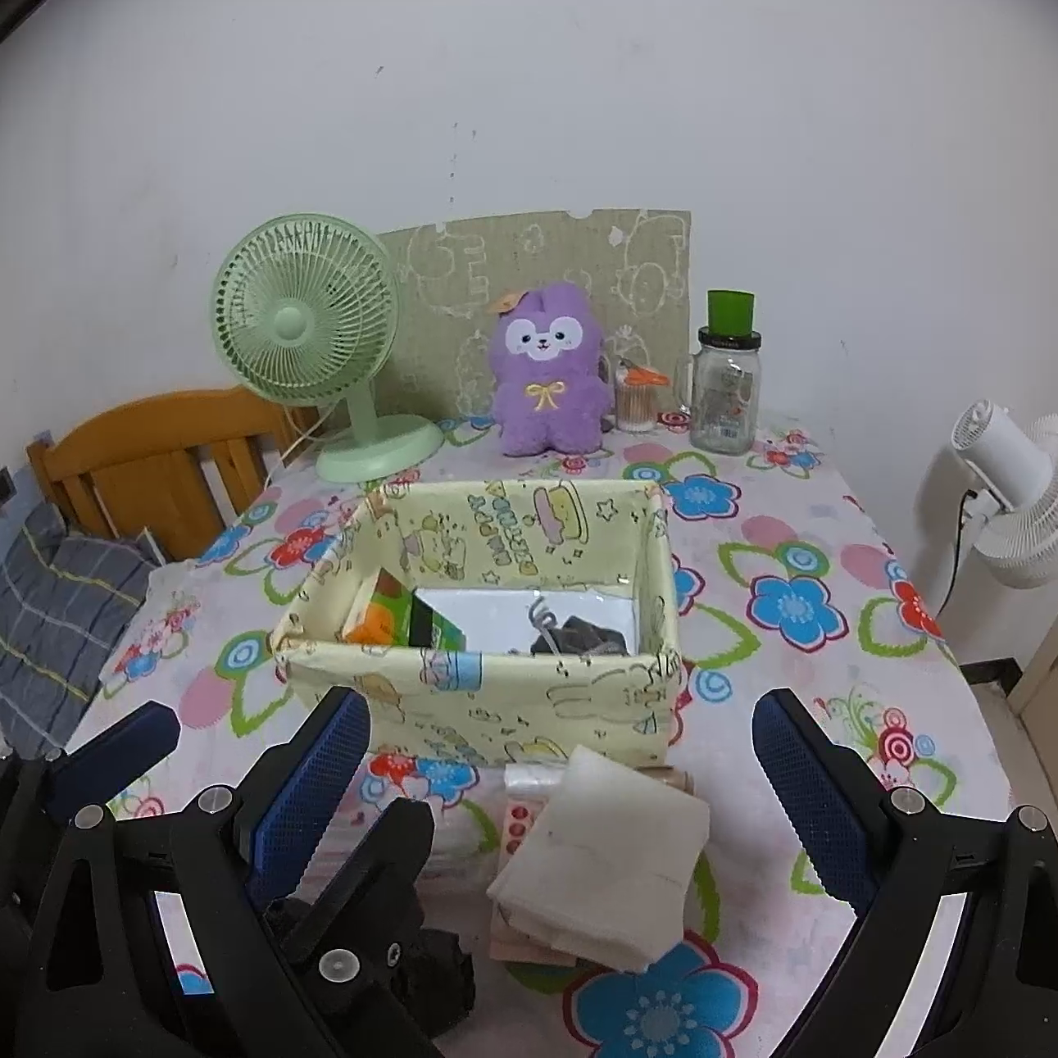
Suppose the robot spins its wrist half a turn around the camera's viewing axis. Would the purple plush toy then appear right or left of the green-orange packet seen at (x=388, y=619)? left
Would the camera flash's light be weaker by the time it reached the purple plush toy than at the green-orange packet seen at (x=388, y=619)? yes
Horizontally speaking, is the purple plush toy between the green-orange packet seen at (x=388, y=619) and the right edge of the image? yes
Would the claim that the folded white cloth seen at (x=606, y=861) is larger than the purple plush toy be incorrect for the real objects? yes
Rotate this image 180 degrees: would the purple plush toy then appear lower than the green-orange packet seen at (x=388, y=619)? yes
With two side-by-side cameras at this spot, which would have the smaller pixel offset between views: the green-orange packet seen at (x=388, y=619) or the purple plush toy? the purple plush toy
